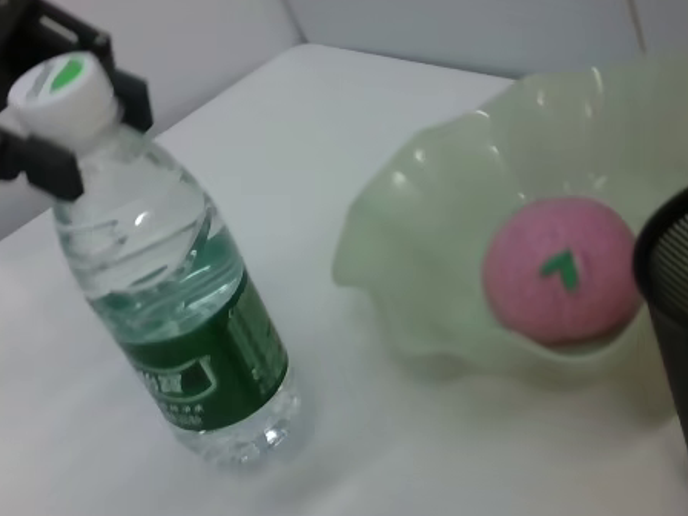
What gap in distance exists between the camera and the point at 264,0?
87.0cm

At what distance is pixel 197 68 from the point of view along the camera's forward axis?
86.7 centimetres

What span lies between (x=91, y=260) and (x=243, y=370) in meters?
0.078

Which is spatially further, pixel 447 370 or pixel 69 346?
pixel 69 346

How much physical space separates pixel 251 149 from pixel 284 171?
67 mm

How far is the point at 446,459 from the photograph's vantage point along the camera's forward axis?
39.6 centimetres

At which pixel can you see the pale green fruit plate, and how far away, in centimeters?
(439, 218), 49.8 centimeters

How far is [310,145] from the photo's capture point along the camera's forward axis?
2.313 feet

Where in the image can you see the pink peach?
(559, 271)

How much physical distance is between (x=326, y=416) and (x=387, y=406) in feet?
0.105

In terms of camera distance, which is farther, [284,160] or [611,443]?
[284,160]

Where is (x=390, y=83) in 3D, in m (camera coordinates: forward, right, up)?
(0.734, 0.036, 0.136)

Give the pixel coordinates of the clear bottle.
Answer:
(186, 309)

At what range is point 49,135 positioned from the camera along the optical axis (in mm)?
326

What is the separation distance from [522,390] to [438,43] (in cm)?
37.2

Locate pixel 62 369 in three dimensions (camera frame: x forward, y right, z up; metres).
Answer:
(0.585, -0.178, -0.071)

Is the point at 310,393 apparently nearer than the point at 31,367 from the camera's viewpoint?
Yes

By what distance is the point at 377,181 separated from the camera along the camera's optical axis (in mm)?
497

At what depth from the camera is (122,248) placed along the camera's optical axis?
1.122ft

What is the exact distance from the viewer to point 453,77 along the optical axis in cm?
69.5
